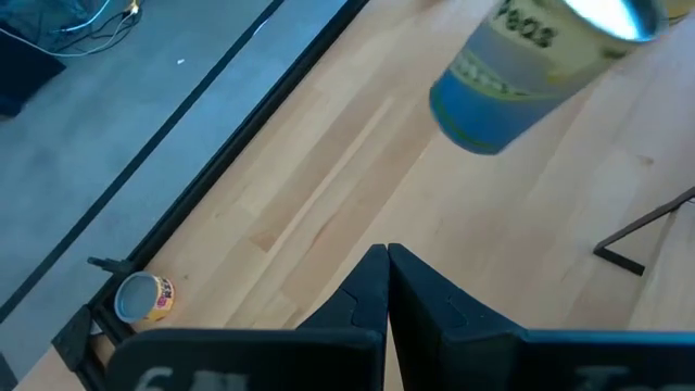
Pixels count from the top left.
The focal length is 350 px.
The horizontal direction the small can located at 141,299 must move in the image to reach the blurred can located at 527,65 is right.
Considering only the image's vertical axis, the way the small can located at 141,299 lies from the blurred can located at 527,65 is down.
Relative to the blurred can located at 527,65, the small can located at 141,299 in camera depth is farther.
